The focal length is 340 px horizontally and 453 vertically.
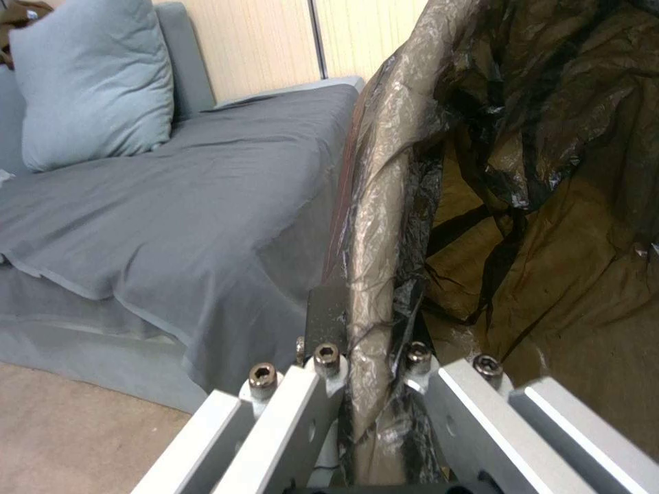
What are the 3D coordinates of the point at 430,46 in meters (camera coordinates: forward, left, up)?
(0.132, -0.041, 0.061)

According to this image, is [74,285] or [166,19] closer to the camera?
[74,285]

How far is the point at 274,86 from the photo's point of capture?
1.076 m

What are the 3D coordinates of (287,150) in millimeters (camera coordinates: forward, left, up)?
(658, 76, 148)

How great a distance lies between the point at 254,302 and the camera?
454 mm

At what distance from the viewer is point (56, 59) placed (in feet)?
3.205

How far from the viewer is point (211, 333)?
0.420 m

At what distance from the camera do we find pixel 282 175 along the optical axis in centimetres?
58.4

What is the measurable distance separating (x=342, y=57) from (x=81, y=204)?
710 millimetres

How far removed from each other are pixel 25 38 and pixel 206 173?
36.04 inches

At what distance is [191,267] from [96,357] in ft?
1.239

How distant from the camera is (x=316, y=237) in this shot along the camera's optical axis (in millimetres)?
615

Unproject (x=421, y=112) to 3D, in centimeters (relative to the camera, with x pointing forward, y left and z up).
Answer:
(12.9, -3.6, 4.0)

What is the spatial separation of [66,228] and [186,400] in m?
0.327

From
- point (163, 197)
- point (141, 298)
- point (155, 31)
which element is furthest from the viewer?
point (155, 31)

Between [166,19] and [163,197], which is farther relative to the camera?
[166,19]

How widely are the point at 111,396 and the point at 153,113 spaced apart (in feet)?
1.828

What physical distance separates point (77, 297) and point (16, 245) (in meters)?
0.195

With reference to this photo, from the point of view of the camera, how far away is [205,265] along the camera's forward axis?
436 millimetres

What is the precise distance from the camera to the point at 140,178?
738 mm

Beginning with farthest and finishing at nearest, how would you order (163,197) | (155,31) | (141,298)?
(155,31)
(163,197)
(141,298)

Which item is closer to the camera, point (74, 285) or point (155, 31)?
point (74, 285)

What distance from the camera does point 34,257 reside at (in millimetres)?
556
